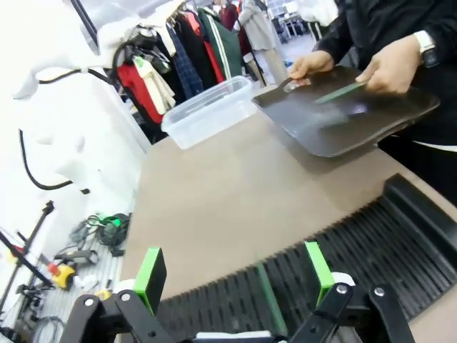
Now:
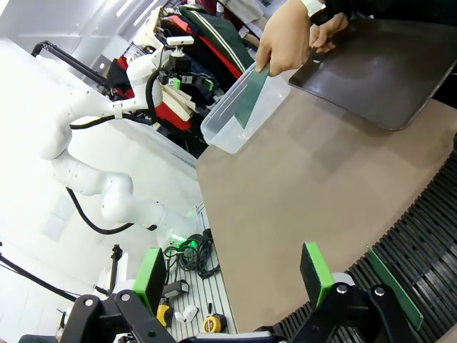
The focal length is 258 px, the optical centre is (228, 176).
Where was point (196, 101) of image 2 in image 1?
[177, 100]
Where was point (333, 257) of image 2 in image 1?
[228, 260]
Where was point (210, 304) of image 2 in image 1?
[110, 280]
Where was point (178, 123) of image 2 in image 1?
[153, 114]
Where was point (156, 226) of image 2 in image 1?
[89, 191]
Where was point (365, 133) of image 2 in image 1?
[305, 162]
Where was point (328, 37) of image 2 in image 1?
[308, 73]
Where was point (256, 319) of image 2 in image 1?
hidden
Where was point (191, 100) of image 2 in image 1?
[173, 97]
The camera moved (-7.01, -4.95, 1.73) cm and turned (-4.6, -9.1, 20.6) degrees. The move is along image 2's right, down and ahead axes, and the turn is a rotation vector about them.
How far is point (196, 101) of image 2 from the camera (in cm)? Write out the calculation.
Same point in image 1: (177, 100)
Lens distortion: small
With the camera's turn undone = (177, 100) rotated by (4.6, 9.1, -20.6) degrees = (190, 95)
Shift in x = 190 − 196 = -6 px, too small to triangulate
Estimated depth ≈ 202.1 cm
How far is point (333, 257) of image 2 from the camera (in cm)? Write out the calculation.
Same point in image 1: (228, 260)
Lens distortion: too large to triangulate
Estimated depth ≈ 39.4 cm
